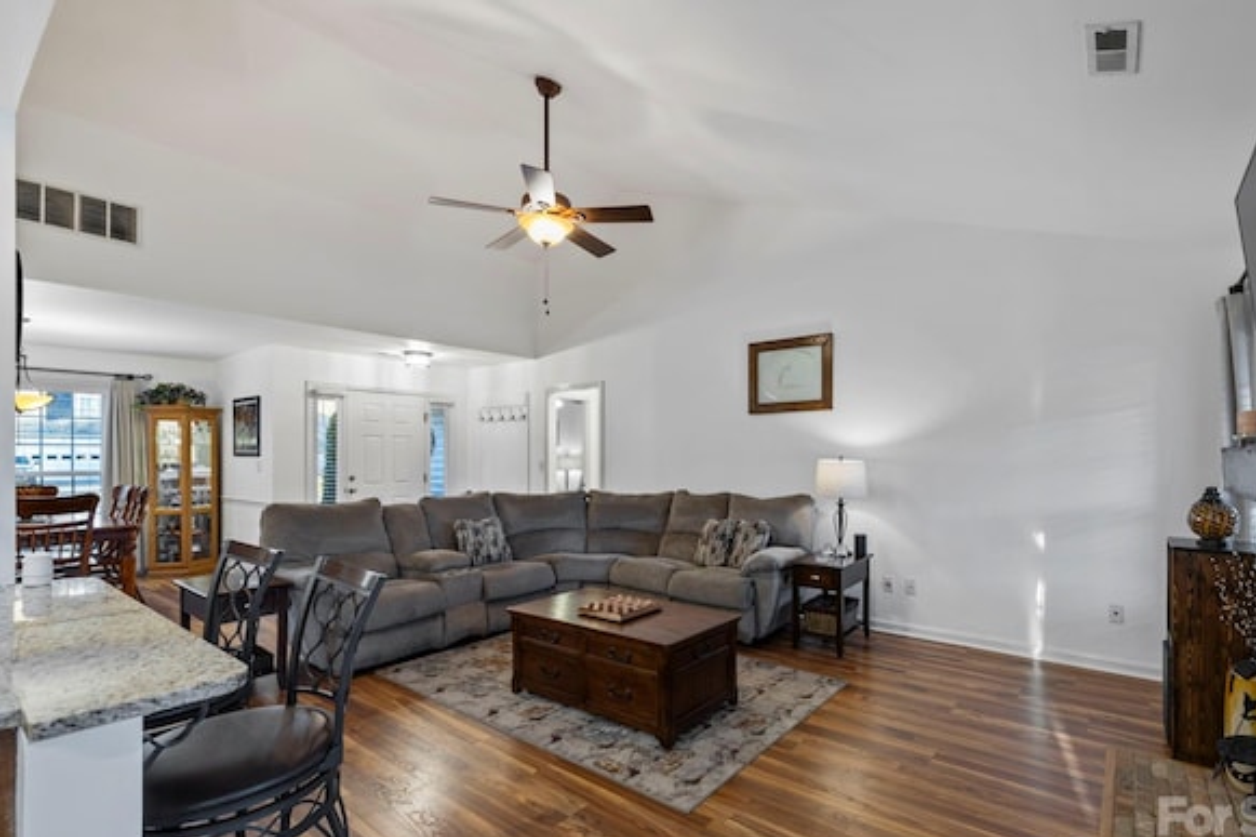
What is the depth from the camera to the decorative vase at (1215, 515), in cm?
275.4
